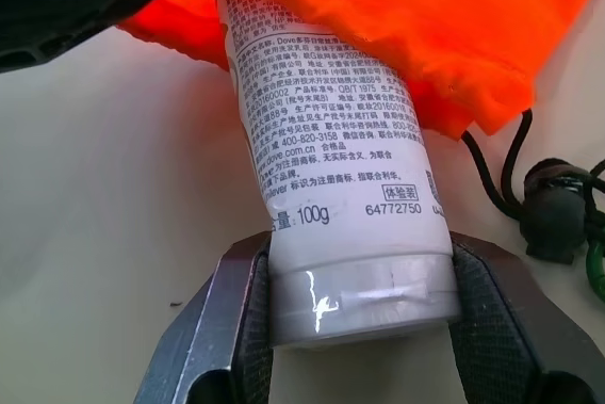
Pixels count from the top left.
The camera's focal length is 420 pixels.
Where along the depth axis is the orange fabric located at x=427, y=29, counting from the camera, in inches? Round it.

4 in

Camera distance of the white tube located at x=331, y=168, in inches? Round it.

3 in

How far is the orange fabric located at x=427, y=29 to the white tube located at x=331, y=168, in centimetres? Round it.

5 cm

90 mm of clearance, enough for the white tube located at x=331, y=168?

yes

